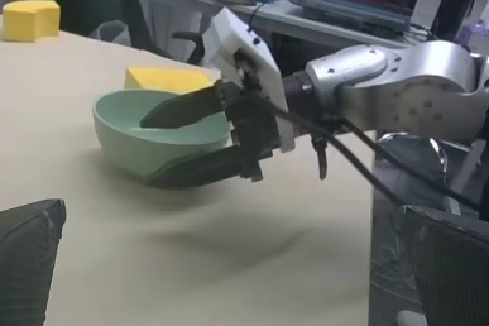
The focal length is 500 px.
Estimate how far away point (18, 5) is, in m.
0.79
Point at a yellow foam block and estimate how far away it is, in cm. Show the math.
Pixel: (29, 20)
Edge pixels: (31, 0), (31, 41)
Size in pixels = 41 - 0 = 41 px
Real size ≈ 6.8 cm
Depth = focal length * real size / size in pixels = 500 * 6.8 / 41 = 82.9 cm
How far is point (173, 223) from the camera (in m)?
0.40
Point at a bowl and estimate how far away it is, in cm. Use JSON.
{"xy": [137, 149], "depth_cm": 41.0}
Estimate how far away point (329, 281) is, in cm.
36.6
